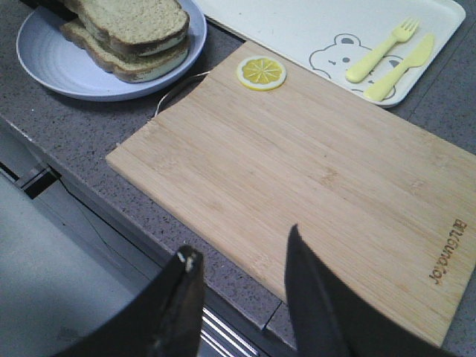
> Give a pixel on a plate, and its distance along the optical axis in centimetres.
52,63, 45.0cm
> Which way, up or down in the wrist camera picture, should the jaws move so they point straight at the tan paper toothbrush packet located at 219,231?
not visible
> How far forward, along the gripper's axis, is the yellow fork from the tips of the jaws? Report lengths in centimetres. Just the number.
39.9
